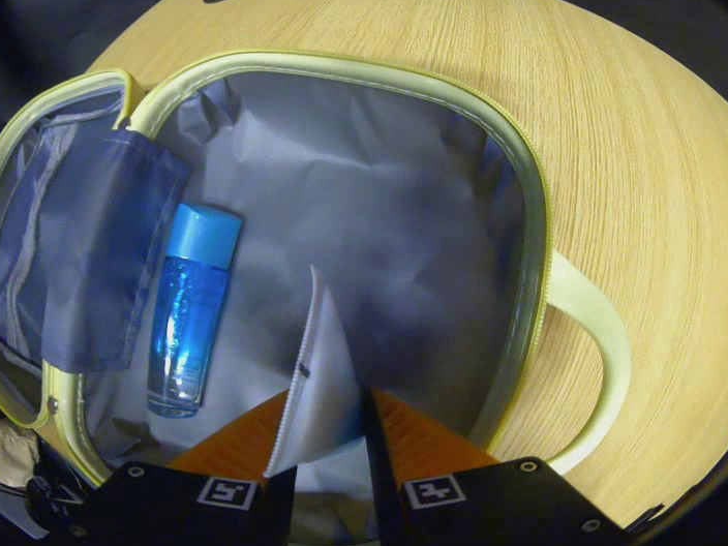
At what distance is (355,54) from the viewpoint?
216 millimetres

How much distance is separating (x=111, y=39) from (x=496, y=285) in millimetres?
715

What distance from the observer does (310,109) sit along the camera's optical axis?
16.3cm

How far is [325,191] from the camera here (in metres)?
0.182

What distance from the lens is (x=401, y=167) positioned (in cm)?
17.4

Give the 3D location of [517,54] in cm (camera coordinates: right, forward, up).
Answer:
(14.6, 21.0, 21.4)

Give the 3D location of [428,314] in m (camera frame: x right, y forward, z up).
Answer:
(0.033, 0.165, -0.024)

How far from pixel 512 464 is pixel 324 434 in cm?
6.9

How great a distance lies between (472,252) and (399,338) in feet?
0.200

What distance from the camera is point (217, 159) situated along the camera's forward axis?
0.616ft

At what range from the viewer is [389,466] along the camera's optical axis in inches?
3.37

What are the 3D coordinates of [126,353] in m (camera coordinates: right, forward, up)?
(-0.133, 0.149, -0.055)

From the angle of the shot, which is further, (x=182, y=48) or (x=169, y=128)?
(x=182, y=48)

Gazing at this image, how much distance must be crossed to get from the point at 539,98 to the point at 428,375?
24.5 cm

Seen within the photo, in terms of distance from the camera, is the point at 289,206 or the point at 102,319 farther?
the point at 289,206

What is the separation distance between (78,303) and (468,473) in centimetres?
18.1

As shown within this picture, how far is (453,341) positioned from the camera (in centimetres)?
15.9

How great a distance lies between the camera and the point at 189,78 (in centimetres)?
13.7

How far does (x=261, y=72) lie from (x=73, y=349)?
19.6cm

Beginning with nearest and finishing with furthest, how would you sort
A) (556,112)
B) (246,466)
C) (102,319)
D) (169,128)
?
(246,466)
(102,319)
(169,128)
(556,112)

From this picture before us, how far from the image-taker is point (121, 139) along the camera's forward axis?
0.129 meters

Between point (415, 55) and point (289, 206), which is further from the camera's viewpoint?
point (415, 55)

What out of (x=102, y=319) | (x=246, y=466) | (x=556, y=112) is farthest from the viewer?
(x=556, y=112)
